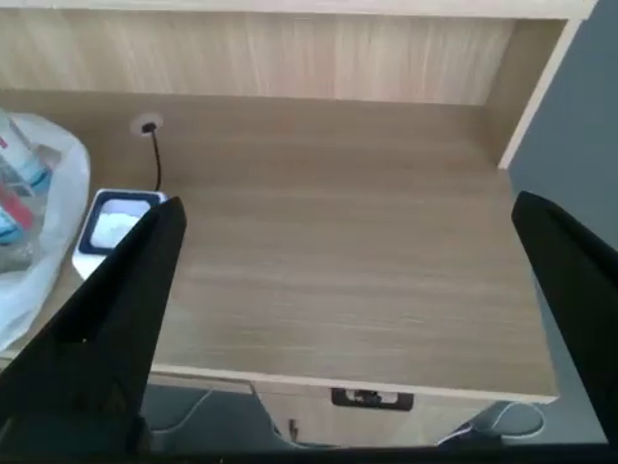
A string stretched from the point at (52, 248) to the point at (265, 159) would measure 12.5 inches.
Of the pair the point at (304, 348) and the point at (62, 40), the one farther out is the point at (62, 40).
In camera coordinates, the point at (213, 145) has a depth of 26.6 inches.
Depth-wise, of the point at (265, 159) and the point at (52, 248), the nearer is the point at (52, 248).
